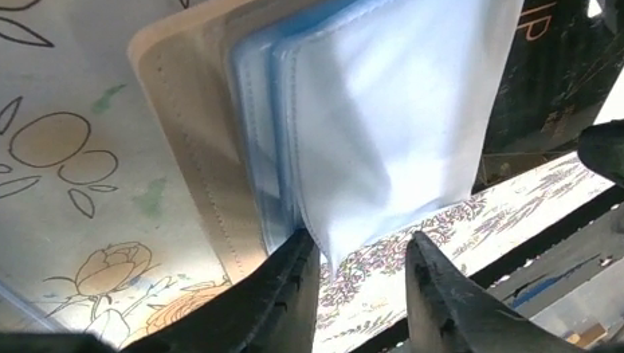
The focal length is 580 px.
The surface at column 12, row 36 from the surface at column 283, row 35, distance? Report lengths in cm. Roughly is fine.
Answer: About 4 centimetres.
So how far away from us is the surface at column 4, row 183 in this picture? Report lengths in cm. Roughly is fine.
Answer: About 10 centimetres.
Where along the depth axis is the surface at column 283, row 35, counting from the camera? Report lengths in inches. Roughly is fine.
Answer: About 4 inches.
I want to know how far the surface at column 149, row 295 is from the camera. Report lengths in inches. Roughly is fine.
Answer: About 6 inches.
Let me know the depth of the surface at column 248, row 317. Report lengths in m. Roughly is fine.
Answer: About 0.09 metres.
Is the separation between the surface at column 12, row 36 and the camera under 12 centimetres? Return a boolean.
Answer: True
